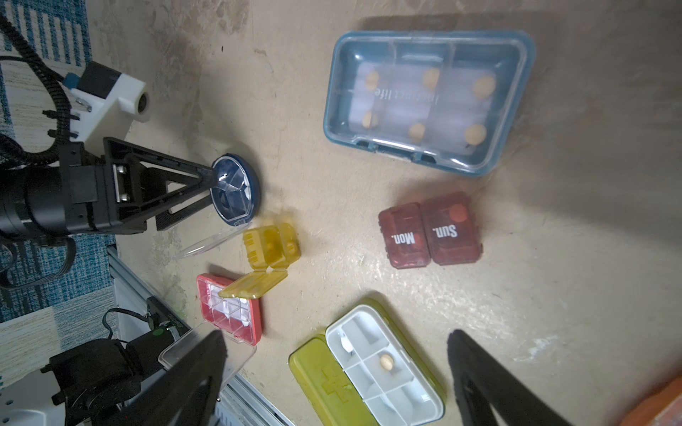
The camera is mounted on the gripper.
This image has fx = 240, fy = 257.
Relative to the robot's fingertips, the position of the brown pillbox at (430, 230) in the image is higher.
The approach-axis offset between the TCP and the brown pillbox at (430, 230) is 6.7 centimetres.
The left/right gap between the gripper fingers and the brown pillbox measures 5.7 centimetres to the right.
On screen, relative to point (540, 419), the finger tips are higher.
